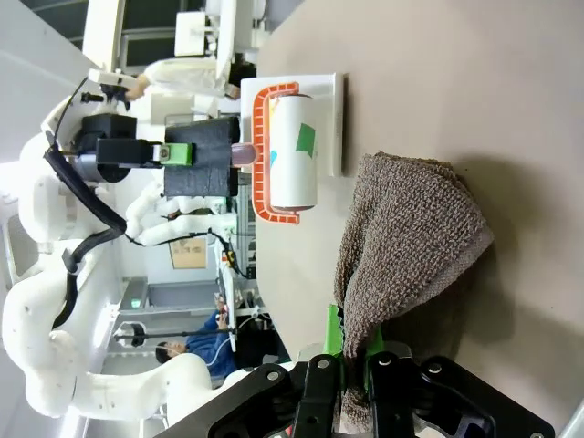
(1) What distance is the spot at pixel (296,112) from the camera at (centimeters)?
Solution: 27.3 cm, roughly.
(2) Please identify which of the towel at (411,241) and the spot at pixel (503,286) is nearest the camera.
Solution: Closer: the towel at (411,241)
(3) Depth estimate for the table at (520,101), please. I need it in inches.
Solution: 5.0 in.
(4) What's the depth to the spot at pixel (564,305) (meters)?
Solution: Looks like 0.110 m.
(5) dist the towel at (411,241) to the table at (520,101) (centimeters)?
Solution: Roughly 9.9 cm.
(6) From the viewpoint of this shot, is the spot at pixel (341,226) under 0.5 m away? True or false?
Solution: True
